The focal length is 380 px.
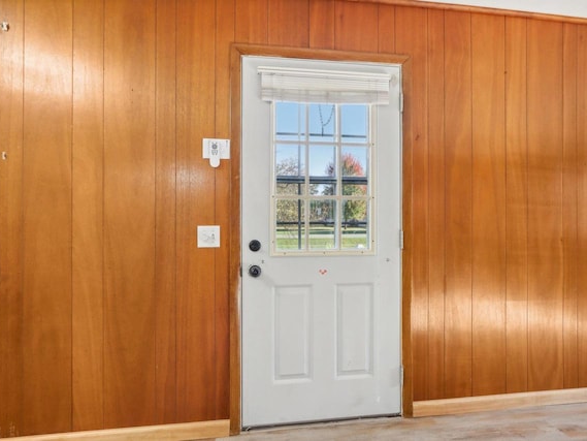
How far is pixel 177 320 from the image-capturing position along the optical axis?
7.01 ft

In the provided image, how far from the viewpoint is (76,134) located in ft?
6.75

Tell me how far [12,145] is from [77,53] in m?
0.60

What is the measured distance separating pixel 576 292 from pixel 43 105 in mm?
3466

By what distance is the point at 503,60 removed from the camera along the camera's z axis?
7.95 ft

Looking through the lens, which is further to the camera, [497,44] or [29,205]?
[497,44]

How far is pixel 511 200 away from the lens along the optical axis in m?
2.44

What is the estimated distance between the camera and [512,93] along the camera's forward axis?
244 centimetres

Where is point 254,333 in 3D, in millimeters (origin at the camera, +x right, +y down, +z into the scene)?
(-227, 654, 2185)

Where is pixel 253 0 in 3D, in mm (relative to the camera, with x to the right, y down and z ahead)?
(-232, -1274, 2179)

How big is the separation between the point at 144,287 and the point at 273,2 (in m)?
1.80

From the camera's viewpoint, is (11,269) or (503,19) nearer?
(11,269)

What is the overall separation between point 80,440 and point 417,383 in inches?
77.0

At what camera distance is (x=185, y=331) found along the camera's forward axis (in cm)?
214

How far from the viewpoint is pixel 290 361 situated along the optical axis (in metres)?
2.22

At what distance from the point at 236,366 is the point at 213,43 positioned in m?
1.85

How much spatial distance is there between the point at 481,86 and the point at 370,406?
2130 mm

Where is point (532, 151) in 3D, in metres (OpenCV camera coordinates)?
(1.58, -0.46, 2.46)

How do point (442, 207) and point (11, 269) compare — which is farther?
point (442, 207)

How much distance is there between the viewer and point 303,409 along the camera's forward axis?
2.22 meters

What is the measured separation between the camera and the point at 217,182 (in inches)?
85.6
